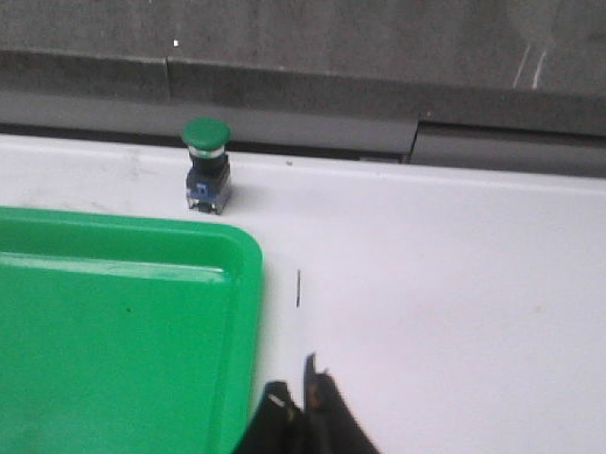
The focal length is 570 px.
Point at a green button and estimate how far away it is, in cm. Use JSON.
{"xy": [204, 133], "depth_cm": 45.1}
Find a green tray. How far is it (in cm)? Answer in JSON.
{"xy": [88, 339], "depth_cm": 39.9}
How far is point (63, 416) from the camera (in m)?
0.361
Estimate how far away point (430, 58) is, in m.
0.515
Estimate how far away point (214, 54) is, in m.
0.493
